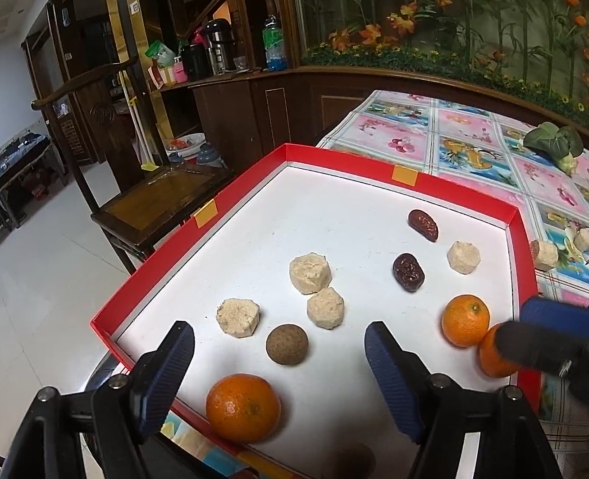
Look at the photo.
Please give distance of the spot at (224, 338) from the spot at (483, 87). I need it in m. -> 1.424 metres
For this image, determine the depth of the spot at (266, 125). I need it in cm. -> 142.2 centimetres
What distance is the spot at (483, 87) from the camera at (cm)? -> 92.4 centimetres
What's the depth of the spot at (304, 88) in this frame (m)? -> 1.290 metres
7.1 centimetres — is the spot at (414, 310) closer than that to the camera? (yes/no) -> no
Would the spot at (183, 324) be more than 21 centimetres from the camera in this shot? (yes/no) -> no
